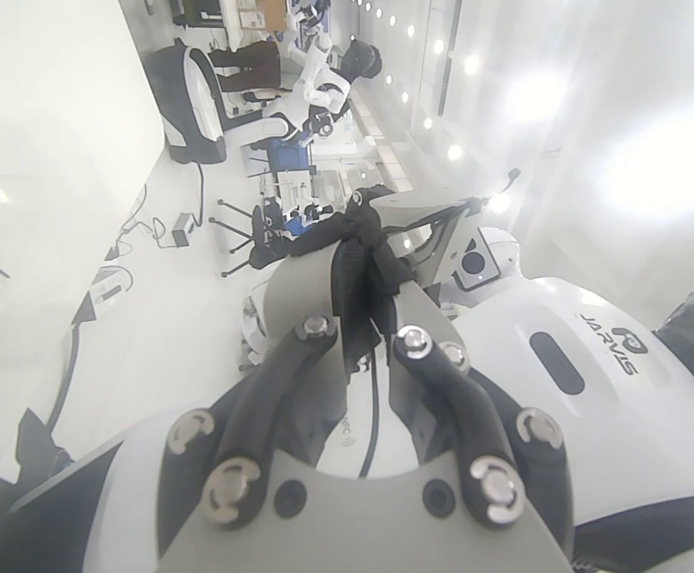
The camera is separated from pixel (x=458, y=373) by 0.08 m.
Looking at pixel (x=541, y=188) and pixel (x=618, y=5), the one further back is pixel (x=541, y=188).
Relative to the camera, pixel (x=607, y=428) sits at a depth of 0.30 m.
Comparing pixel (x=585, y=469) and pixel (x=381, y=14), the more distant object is pixel (x=381, y=14).
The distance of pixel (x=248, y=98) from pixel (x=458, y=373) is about 3.27 m.
